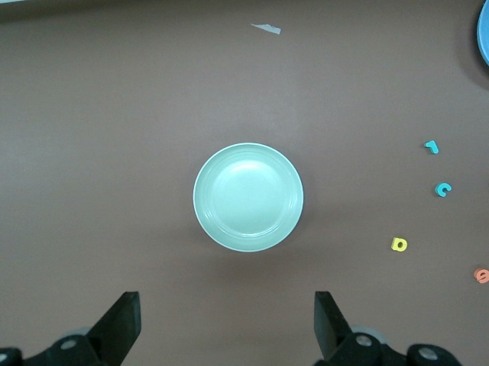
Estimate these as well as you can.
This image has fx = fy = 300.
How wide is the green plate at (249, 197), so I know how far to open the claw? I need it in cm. 19.8
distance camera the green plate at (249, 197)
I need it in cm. 54.5
